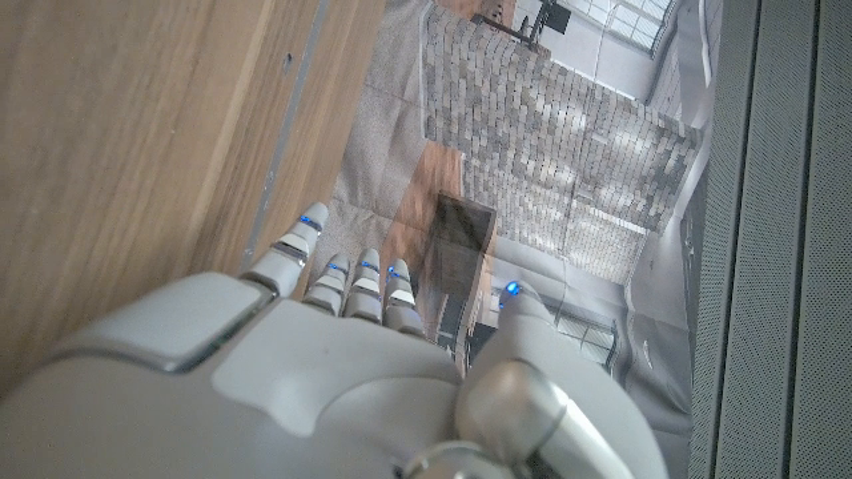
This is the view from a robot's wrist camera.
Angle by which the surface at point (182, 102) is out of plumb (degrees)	90
